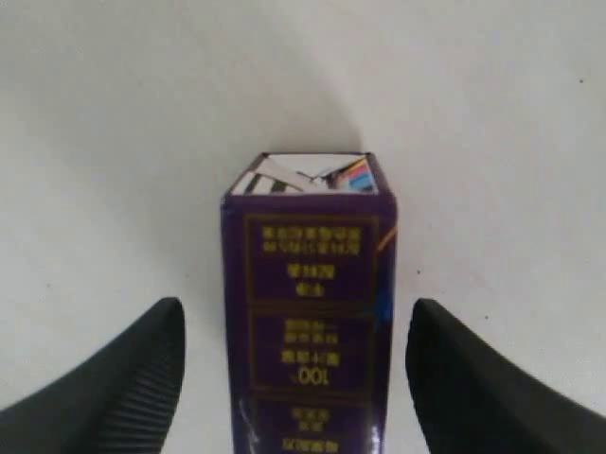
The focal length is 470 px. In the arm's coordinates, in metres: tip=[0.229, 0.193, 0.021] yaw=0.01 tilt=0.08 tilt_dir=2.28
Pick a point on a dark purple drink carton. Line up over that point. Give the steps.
Dark purple drink carton: pixel (311, 313)
Where the gripper would land: (299, 331)
Gap right in the image ≈ 0.003 m
Gap up in the image ≈ 0.020 m
Image right, in the arm's axes = (cos(yaw), sin(yaw)) = (cos(0.01), sin(0.01)) = (1.000, 0.010)
Image up, in the arm's axes = (-sin(yaw), cos(yaw)) = (-0.010, 1.000)
Move = gap right × image right + gap up × image up = 0.003 × (1.000, 0.010) + 0.020 × (-0.010, 1.000) = (0.003, 0.020) m
New position = tip + move = (0.229, 0.193) + (0.003, 0.020) = (0.232, 0.213) m
Distance to move = √(0.003² + 0.020²) = 0.02022 m
Lined up before moving (within 0.02 m)? 0.02022 ≥ 0.02, so no
